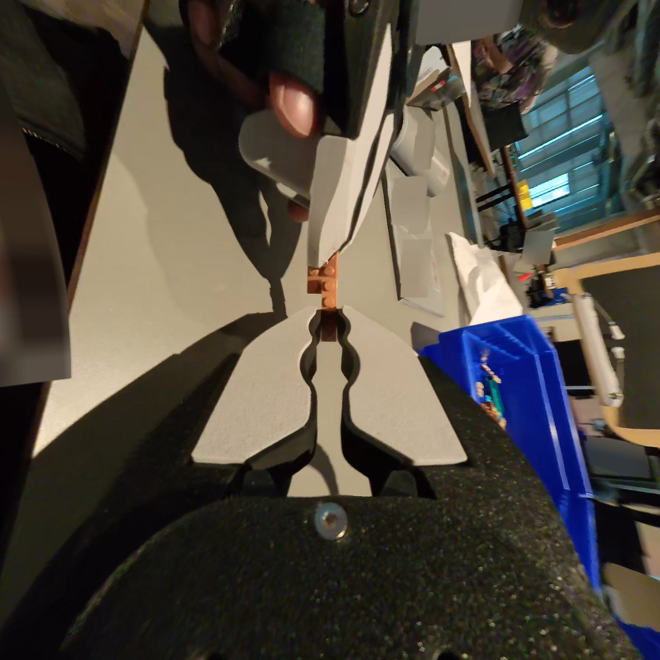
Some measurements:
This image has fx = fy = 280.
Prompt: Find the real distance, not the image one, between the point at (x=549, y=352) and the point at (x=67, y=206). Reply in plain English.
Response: The segment joining the point at (x=549, y=352) and the point at (x=67, y=206) has a length of 56 cm.

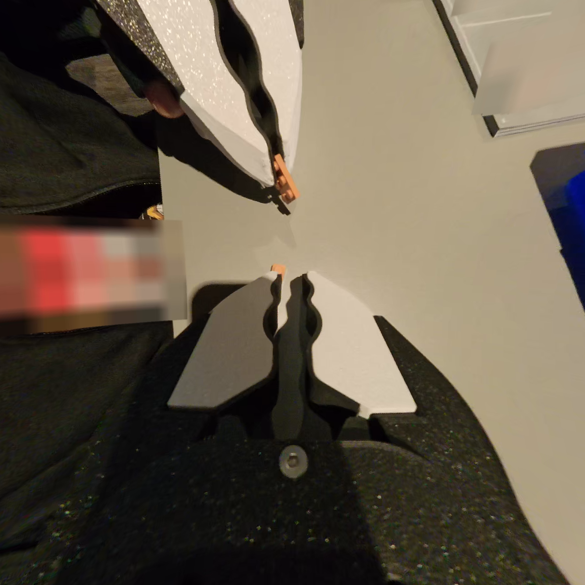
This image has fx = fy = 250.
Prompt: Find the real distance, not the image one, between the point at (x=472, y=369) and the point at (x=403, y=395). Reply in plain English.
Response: The segment joining the point at (x=472, y=369) and the point at (x=403, y=395) has a length of 12 cm.

